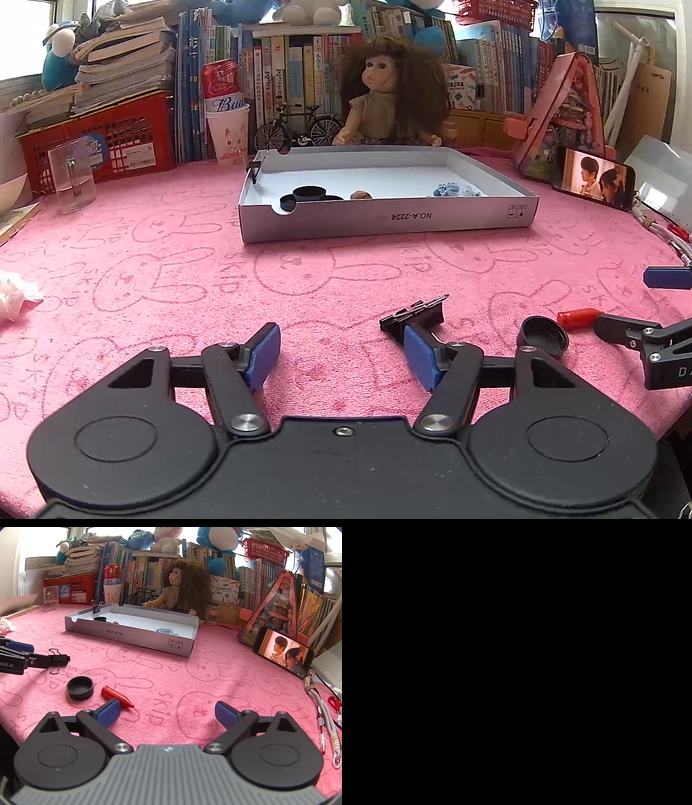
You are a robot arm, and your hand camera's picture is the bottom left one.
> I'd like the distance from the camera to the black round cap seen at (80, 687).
Approximately 16.9 centimeters.
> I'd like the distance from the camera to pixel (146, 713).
Approximately 16.1 centimeters.
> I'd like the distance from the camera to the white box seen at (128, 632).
Approximately 28.8 centimeters.
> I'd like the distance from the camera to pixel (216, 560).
Approximately 50.3 centimeters.
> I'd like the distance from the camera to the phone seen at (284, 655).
Approximately 32.2 centimeters.
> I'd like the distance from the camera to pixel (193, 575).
Approximately 44.0 centimeters.
